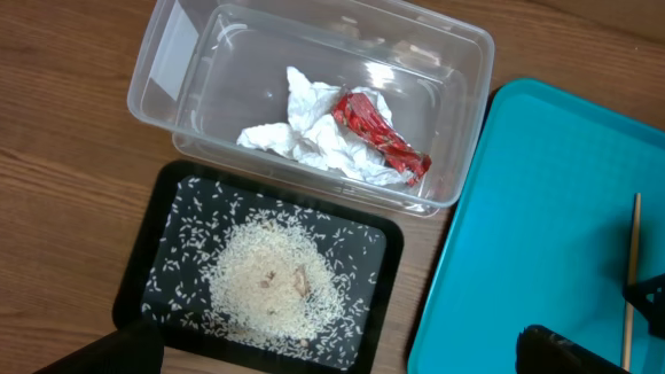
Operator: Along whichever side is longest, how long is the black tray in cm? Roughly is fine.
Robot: 29
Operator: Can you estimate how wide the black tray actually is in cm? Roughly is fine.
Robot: 20
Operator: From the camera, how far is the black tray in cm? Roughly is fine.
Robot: 44
